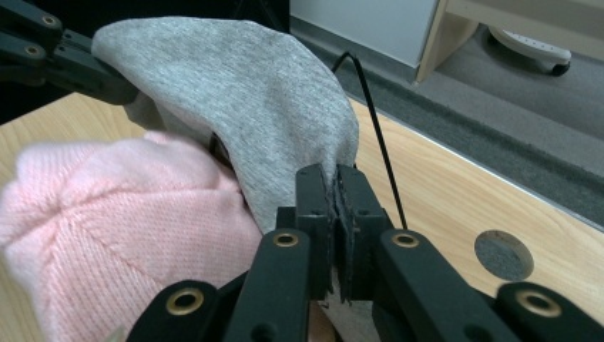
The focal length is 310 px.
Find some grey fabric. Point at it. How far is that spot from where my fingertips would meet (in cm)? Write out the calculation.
Where the fingertips would meet: at (325, 188), depth ≈ 11.2 cm
Grey fabric: at (231, 81), depth ≈ 13.7 cm
Ahead = object depth - fingertip depth = 13.7 - 11.2 = 2.5 cm
Right of the fingertips ≈ -4.0 cm
Down from the fingertips ≈ -4.6 cm
Total distance = sqrt(ahead^2 + right^2 + down^2) = sqrt(2.5^2 + (-4.0)^2 + (-4.6)^2) = 6.6 cm
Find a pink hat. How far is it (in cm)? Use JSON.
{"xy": [123, 211], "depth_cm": 9.4}
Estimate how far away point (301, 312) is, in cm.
5.0
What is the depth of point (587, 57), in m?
1.459
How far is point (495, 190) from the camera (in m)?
0.326
